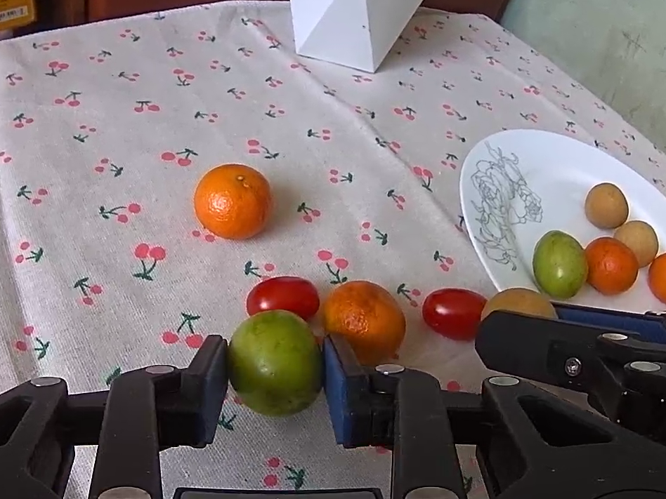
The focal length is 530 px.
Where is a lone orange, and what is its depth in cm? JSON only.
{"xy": [233, 201], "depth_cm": 20.5}
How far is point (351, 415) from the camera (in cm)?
10.0
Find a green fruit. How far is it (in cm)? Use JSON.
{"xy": [275, 363], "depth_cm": 13.9}
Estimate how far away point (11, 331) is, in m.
0.166
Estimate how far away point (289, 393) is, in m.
0.139
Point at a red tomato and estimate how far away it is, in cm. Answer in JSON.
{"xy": [282, 296], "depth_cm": 18.7}
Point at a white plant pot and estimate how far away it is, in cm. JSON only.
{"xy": [360, 7], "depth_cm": 31.2}
